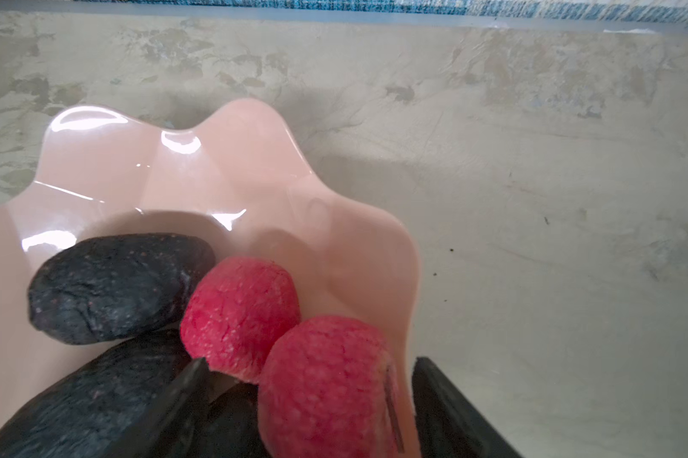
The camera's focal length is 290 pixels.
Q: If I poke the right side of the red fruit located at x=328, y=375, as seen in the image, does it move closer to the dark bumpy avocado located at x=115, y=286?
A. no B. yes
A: B
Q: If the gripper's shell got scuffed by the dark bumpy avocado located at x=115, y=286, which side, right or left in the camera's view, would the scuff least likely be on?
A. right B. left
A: A
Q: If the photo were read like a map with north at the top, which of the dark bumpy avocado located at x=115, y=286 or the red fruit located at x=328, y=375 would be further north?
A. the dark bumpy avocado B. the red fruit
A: A
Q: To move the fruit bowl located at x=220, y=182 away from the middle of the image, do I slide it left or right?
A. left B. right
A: A
